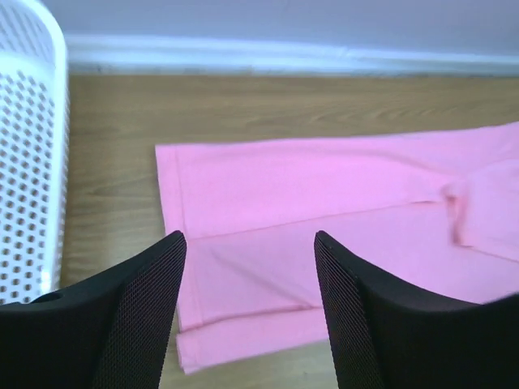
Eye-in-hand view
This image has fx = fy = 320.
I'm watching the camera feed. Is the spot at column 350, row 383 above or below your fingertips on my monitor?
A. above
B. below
B. below
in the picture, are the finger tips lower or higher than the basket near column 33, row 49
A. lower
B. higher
A. lower
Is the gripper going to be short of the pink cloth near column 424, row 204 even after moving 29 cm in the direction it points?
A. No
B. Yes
A. No
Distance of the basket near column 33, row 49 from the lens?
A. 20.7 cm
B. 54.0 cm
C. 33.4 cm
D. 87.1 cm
C. 33.4 cm
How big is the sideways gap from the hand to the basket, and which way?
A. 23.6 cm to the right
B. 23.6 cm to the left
B. 23.6 cm to the left
